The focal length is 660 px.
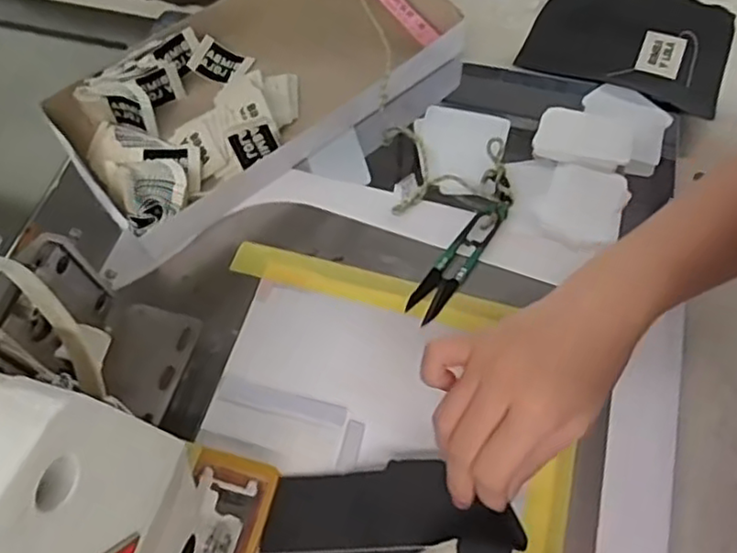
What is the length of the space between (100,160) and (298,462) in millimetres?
269

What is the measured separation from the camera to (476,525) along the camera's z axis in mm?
342

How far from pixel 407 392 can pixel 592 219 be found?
0.605 ft

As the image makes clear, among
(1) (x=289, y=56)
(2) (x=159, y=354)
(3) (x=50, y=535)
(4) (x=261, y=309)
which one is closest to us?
(3) (x=50, y=535)

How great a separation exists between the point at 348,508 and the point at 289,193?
0.734 ft

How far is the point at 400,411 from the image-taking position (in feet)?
1.357

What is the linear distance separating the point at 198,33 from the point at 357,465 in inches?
14.36

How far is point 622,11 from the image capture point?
57.6cm

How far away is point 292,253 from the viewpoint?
0.464 m

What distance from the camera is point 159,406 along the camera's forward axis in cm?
38.8

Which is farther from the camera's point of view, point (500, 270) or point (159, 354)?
point (500, 270)

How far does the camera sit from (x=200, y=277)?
18.19 inches

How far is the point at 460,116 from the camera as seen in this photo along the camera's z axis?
0.523 meters

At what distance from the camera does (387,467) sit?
0.389 meters

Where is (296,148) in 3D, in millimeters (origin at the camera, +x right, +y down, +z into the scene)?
(-55, -100, 501)

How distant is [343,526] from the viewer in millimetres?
370

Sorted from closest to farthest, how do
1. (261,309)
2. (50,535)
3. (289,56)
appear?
(50,535)
(261,309)
(289,56)

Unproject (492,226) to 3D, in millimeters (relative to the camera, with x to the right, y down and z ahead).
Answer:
(89, -36, 465)

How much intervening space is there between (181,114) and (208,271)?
0.484ft

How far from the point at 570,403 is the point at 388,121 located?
0.912 ft

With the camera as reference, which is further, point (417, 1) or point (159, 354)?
point (417, 1)

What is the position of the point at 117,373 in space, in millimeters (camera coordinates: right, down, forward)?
(-148, 56, 398)

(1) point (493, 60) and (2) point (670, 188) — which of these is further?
(1) point (493, 60)
